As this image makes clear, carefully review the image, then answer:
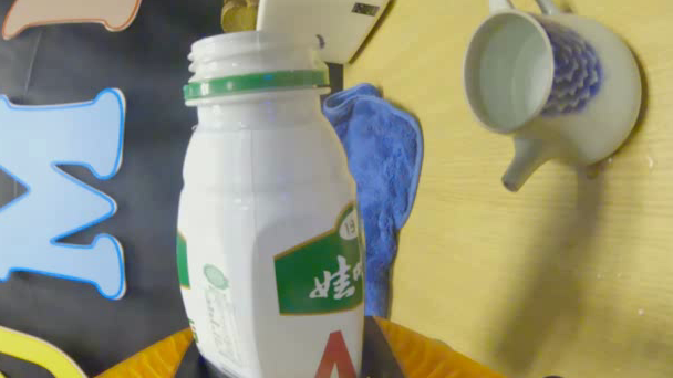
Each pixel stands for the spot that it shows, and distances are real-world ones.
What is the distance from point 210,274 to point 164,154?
503 millimetres

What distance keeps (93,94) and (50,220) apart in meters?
0.264

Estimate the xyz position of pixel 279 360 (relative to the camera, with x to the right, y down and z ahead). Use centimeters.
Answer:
(-1.4, 5.6, 9.0)

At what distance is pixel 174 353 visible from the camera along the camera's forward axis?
0.103 m

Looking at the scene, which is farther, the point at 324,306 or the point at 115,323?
the point at 115,323

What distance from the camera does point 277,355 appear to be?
8.9cm

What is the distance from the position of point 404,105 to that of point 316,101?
34.8 cm

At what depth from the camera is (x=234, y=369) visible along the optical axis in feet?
0.307

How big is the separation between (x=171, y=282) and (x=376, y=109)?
43.1 cm

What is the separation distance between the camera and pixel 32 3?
0.445 metres

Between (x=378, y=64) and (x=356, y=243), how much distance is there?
45.3 centimetres

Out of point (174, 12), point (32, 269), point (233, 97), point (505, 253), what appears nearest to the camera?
point (233, 97)

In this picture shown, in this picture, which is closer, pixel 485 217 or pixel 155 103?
pixel 485 217

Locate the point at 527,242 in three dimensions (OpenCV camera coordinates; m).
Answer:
(0.136, 0.043, 0.222)

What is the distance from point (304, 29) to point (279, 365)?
486 mm

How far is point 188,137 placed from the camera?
0.530 metres

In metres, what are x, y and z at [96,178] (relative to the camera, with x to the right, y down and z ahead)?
(-0.388, -0.016, 0.483)

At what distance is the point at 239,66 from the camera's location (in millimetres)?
79

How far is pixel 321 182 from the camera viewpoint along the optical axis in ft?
0.288

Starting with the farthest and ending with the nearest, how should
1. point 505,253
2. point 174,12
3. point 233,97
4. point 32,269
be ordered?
1. point 174,12
2. point 32,269
3. point 505,253
4. point 233,97

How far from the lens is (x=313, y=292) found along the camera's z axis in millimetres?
88

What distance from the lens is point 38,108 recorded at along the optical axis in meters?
0.454
